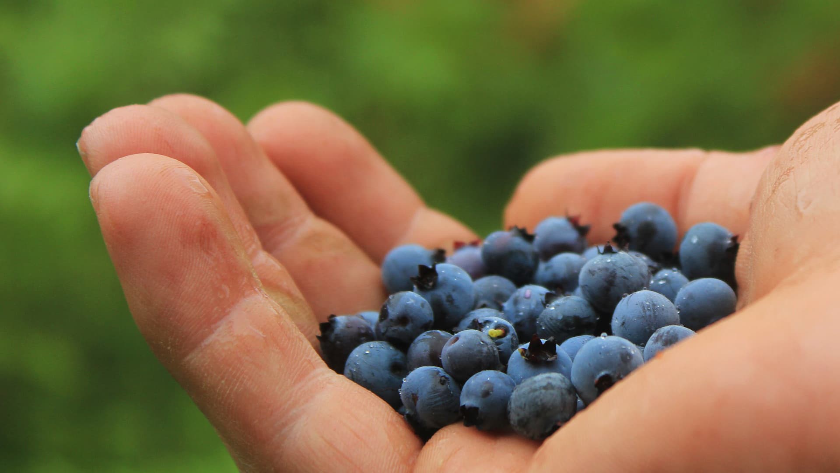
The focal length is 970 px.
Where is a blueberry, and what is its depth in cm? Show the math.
Location: (542, 405)
Opposite edges: (513, 428), (571, 383)
Apparent span = sqrt((571 - 513)**2 + (428 - 383)**2) = 73 px
Real span ~ 1.0 cm
Depth = focal length * real span / apparent span = 970 * 1.0 / 73 = 13.3 cm
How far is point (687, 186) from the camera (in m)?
0.215
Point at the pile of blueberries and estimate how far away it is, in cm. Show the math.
Location: (530, 306)
Opposite edges: (332, 367), (732, 266)
Apparent span = sqrt((732 - 332)**2 + (367 - 266)**2) = 413 px
Real span ~ 7.0 cm
Depth = focal length * real span / apparent span = 970 * 7.0 / 413 = 16.4 cm
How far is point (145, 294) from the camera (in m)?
0.141
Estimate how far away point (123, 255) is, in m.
0.141
